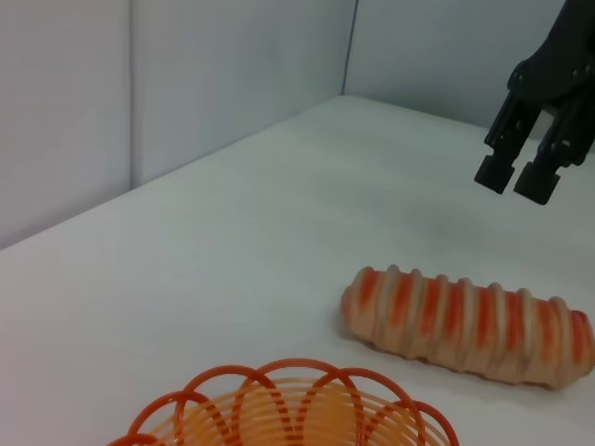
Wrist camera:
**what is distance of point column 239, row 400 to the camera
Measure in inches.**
12.6 in or so.

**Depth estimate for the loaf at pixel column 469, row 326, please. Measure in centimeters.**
Estimated at 39.6 cm.

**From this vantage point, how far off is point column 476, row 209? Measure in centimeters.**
About 62.4 cm from the camera.

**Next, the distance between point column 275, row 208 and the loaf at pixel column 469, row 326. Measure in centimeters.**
Approximately 22.5 cm.

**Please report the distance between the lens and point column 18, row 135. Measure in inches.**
Around 18.0 in.

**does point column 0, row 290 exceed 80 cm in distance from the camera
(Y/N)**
N

